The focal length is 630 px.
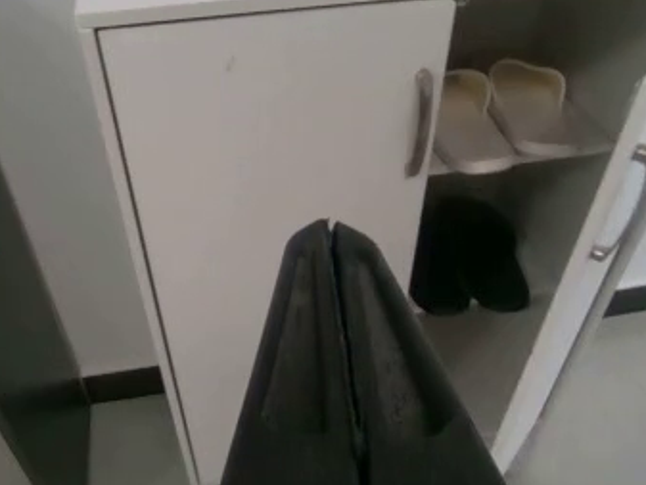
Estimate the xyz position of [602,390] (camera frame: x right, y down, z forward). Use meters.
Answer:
(0.507, 0.270, 1.160)

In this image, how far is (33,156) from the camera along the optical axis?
0.773 m

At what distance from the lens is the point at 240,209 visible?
0.538 m

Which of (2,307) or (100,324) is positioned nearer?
(2,307)

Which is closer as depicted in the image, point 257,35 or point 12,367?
point 257,35

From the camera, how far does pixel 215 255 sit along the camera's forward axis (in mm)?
566

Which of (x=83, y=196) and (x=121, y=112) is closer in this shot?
(x=121, y=112)

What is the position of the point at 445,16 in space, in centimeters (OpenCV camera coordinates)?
(8.8, -16.3, 46.6)

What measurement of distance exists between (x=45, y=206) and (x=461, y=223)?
0.562 meters

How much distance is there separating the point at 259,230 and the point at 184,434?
0.317 m

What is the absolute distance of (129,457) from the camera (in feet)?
3.366

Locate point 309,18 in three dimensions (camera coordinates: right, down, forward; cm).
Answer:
(-1.0, -15.6, 44.3)

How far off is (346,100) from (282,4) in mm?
91

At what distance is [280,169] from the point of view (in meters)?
0.521

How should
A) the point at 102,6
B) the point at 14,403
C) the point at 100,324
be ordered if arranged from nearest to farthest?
the point at 102,6
the point at 14,403
the point at 100,324

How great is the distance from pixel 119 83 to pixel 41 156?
39.8 centimetres

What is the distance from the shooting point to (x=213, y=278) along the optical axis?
0.584 metres

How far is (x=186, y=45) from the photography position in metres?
0.433

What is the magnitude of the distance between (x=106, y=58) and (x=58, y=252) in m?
0.534

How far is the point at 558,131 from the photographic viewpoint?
671 millimetres

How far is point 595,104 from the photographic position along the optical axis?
0.681 meters

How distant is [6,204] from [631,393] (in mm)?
1086

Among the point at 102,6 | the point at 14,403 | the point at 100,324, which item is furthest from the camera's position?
the point at 100,324
